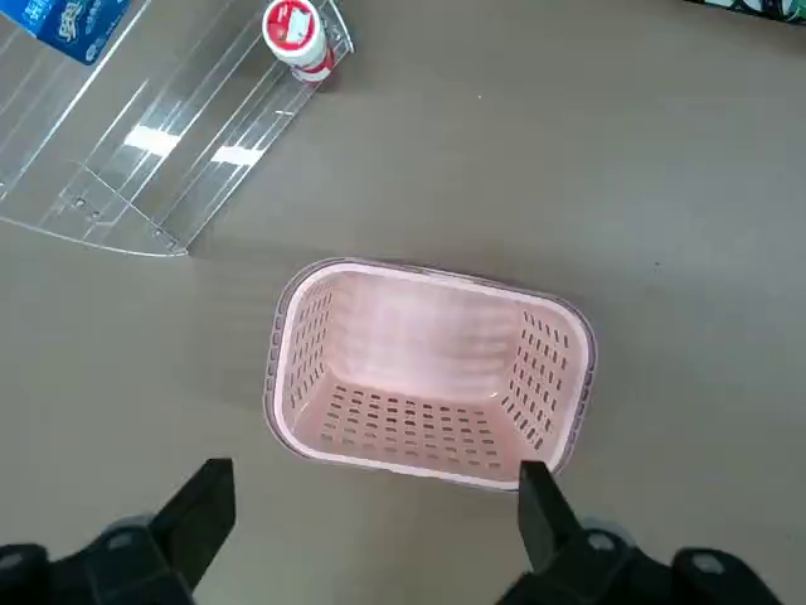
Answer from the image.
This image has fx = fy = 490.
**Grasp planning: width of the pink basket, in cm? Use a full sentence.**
The width across the pink basket works out to 20.0 centimetres.

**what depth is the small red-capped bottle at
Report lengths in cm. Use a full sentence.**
The camera sees the small red-capped bottle at a depth of 44.5 centimetres.

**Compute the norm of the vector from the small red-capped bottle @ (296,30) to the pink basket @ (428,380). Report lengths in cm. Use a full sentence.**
A string stretched from the small red-capped bottle to the pink basket would measure 41.3 centimetres.

